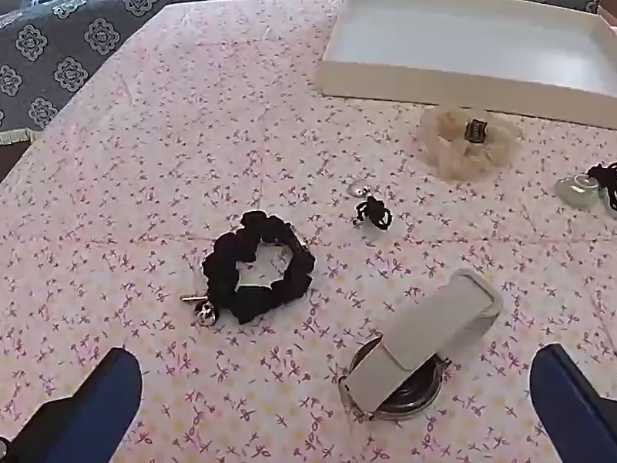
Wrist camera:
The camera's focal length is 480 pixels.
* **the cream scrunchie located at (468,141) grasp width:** 7 centimeters.
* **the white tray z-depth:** 37 centimeters.
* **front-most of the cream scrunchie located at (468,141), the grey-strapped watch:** The grey-strapped watch.
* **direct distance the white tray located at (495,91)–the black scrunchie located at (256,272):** 25 centimeters.
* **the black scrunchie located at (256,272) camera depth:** 27 centimeters.
